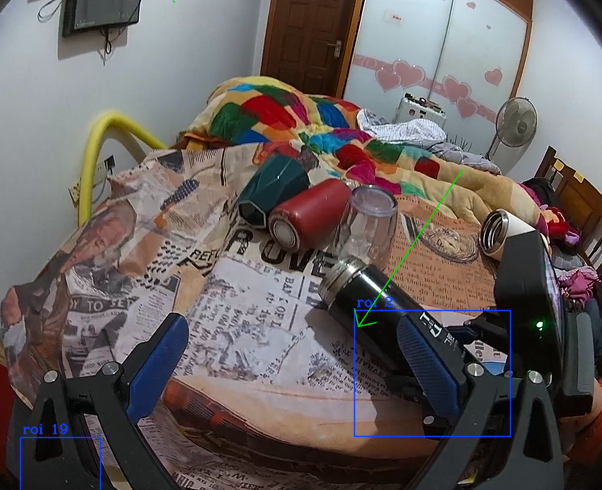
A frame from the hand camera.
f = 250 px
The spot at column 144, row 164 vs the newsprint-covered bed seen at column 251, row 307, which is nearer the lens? The newsprint-covered bed seen at column 251, row 307
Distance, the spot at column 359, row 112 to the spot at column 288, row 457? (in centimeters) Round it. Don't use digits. One hundred fifteen centimetres
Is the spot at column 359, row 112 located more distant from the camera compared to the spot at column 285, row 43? No
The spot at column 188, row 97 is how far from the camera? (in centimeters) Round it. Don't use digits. One hundred forty-five centimetres
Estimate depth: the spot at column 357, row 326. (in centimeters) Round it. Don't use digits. Twenty centimetres
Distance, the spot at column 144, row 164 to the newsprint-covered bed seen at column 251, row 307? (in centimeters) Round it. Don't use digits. Fifty-five centimetres
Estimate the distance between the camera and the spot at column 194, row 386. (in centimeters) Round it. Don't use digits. Eighteen centimetres
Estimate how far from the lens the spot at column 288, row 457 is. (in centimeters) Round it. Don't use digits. Eighteen centimetres
